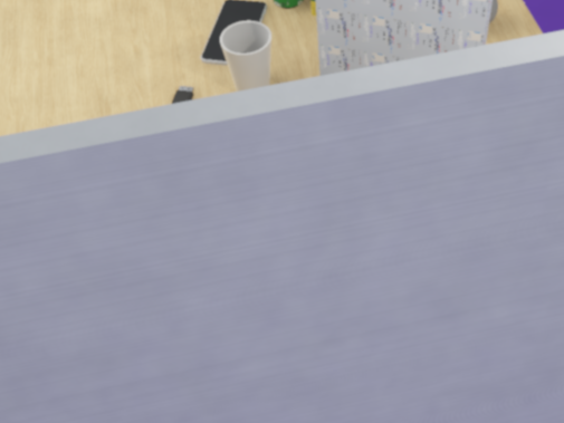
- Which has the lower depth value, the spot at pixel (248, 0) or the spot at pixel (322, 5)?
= spot at pixel (322, 5)
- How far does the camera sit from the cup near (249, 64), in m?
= 1.2
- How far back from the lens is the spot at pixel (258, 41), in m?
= 1.2
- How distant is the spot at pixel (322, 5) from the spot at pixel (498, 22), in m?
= 0.4
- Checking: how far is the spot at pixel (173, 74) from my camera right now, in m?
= 1.3
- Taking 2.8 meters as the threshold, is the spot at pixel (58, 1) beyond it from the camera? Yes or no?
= no
